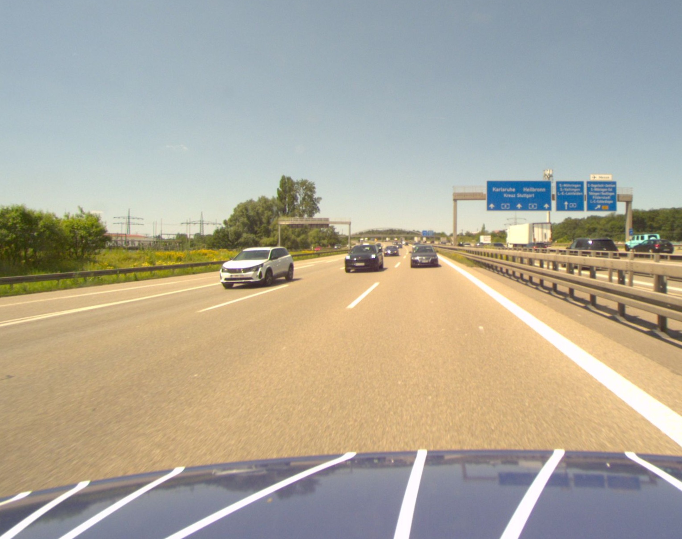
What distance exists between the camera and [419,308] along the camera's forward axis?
1024cm

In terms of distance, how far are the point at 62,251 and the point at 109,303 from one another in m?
16.1

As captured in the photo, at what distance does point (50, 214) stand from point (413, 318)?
82.7 feet

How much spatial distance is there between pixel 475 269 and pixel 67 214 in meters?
28.2

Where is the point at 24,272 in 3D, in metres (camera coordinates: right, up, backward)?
(-16.34, -0.05, -25.79)

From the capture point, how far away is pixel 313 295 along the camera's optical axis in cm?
1430

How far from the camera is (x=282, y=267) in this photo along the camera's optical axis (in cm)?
1896

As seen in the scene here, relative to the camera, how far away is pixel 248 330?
29.2 feet

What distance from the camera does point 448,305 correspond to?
1033 cm

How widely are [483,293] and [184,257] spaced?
3544cm

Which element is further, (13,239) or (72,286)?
(13,239)

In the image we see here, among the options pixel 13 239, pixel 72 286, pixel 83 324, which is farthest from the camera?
pixel 13 239

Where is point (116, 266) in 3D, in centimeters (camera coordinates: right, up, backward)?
(-1400, 28, -3012)

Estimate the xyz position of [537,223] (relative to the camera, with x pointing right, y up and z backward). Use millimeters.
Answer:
(26534, 6080, -49916)

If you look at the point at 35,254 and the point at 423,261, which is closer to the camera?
the point at 423,261

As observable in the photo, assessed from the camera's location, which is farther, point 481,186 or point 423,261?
point 481,186

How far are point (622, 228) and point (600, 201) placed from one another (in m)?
5.25

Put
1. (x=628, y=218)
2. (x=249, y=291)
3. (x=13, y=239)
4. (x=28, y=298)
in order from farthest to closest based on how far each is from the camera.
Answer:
(x=628, y=218) → (x=13, y=239) → (x=28, y=298) → (x=249, y=291)

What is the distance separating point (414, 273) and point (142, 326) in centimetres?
1396

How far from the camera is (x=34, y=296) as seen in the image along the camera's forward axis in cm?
2056

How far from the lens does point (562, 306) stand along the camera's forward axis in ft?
30.3

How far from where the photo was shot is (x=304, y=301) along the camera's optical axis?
1304 centimetres

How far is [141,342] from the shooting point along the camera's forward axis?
8547 mm
